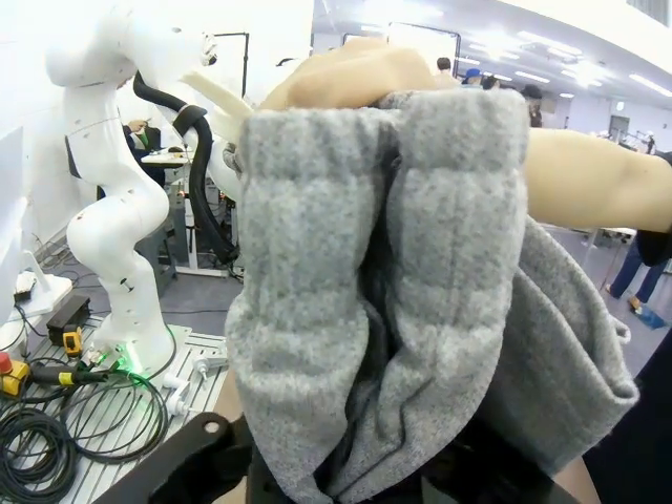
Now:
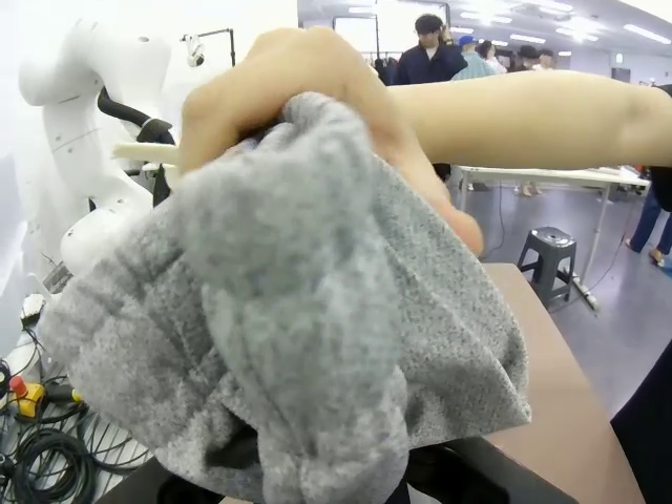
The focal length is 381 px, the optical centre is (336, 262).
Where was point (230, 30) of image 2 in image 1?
[246, 35]
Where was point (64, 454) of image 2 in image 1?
[45, 435]
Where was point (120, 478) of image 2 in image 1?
[101, 466]
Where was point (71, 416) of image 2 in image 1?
[55, 399]
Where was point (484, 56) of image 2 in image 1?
[488, 90]
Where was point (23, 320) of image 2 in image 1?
[15, 296]
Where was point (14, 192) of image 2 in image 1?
[19, 166]
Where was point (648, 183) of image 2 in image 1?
[633, 232]
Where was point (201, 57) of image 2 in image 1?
[214, 57]
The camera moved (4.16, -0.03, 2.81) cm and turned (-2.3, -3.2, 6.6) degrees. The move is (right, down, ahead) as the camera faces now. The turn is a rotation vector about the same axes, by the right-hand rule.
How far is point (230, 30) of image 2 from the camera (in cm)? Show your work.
In image 1: (246, 35)
Lens distortion: too large to triangulate
Estimated depth ≈ 206.3 cm
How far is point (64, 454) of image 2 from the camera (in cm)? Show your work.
In image 1: (45, 435)
Lens distortion: too large to triangulate
Estimated depth ≈ 53.2 cm
